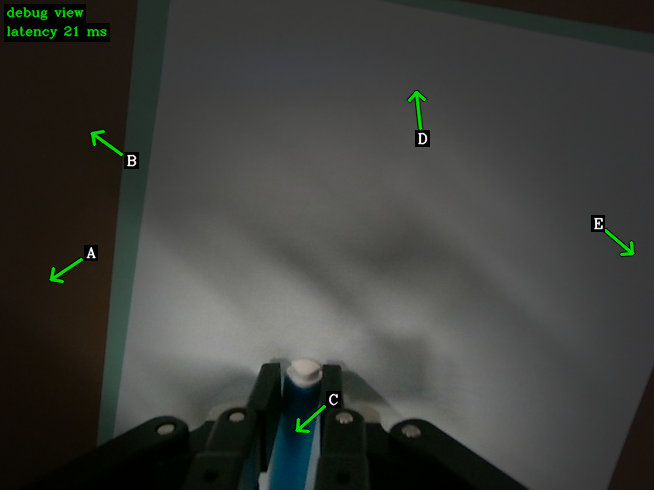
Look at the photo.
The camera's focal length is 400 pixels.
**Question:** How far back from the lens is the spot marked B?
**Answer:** Depth: 0.158 m.

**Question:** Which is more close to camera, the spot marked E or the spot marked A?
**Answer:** The spot marked E is nearer the lens.

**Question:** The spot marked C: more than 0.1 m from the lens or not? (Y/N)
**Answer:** Y

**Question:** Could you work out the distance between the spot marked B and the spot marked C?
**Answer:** Best guess: 0.144 m.

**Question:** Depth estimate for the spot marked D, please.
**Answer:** Roughly 0.144 m.

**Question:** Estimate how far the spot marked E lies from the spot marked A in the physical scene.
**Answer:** approx 0.236 m

